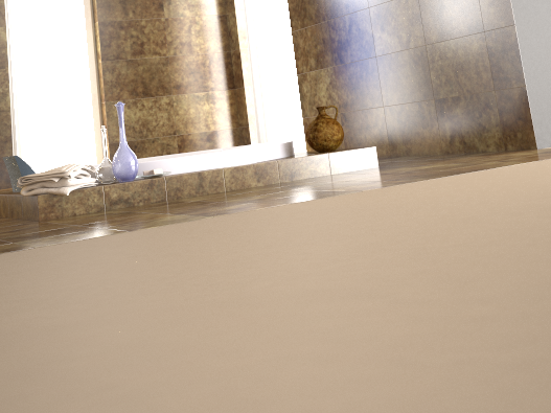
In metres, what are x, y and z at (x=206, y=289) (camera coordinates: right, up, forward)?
(-0.14, -0.15, 1.90)

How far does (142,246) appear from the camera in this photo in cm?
285

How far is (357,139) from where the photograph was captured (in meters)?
6.87

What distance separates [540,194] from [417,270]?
1172 millimetres

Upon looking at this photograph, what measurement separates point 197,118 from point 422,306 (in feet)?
23.1

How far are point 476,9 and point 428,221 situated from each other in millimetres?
3252

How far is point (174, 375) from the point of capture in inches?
49.4

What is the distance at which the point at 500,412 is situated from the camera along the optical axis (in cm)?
95

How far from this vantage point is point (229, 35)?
8516 mm

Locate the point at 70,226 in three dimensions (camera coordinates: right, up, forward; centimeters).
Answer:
(-86, -8, 398)

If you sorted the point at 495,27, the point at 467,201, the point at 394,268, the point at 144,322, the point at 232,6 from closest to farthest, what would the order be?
the point at 144,322, the point at 394,268, the point at 467,201, the point at 495,27, the point at 232,6

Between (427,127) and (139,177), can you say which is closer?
(139,177)

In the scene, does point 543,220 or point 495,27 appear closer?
point 543,220

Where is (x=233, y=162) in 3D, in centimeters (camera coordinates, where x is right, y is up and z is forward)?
(-23, 24, 519)

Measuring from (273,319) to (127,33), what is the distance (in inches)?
271

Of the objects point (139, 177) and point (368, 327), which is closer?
point (368, 327)

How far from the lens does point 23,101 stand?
7614mm

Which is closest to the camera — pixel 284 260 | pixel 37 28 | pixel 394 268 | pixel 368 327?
pixel 368 327

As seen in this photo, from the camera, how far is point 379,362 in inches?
46.7

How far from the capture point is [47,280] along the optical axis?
2.34 m

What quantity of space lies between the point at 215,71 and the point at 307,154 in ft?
10.2

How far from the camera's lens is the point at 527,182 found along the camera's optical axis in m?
3.29

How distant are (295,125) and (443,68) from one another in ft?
9.12
